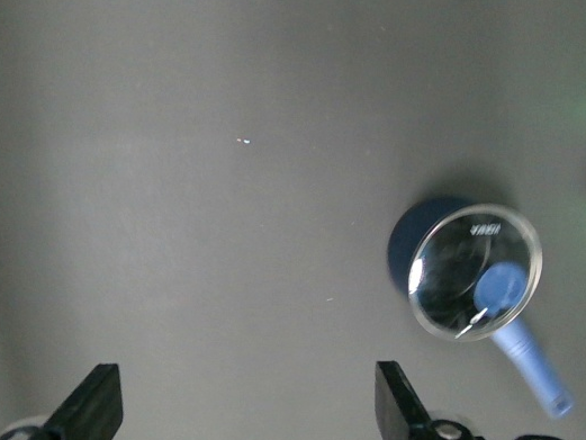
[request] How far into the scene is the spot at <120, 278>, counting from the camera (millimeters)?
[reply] around 535 millimeters
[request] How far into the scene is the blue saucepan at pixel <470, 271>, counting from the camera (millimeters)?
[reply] around 524 millimeters
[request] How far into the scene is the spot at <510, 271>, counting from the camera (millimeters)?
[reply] around 479 millimeters
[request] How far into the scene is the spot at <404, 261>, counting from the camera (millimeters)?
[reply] around 540 millimeters
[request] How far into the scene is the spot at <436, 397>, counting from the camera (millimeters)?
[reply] around 668 millimeters
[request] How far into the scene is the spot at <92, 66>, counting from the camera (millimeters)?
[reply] around 473 millimeters
